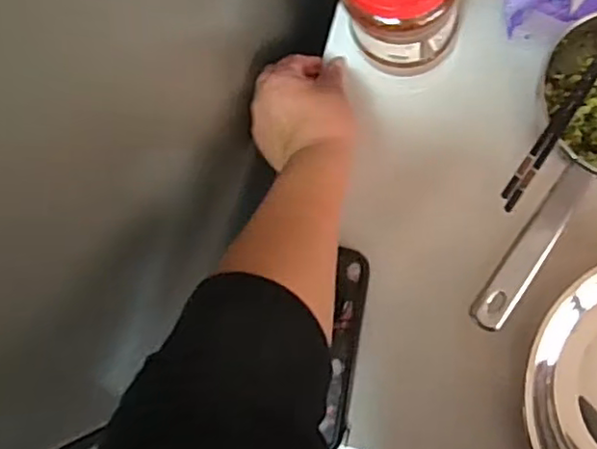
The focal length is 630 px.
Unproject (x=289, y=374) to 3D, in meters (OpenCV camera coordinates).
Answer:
(-0.002, 0.080, 0.372)

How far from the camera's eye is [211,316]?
37.9 centimetres

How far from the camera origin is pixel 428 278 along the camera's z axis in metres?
0.565

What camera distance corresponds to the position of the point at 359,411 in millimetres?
565

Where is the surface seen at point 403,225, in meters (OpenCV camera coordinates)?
(0.097, 0.001, 0.570)

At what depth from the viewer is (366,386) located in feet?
1.859

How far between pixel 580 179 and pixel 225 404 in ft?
1.012

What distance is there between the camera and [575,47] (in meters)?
0.531

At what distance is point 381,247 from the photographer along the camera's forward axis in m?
0.572

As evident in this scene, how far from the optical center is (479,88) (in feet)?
1.827

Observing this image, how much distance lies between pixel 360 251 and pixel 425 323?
8.5 centimetres

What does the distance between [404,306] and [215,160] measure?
21.1 centimetres

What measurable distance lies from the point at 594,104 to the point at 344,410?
34.4cm

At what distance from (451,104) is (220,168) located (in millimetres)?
216

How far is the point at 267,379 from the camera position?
365 mm

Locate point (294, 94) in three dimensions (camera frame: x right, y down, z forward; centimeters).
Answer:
(-0.3, -10.7, 51.8)

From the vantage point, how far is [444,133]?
566 mm

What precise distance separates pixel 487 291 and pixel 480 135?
153 mm
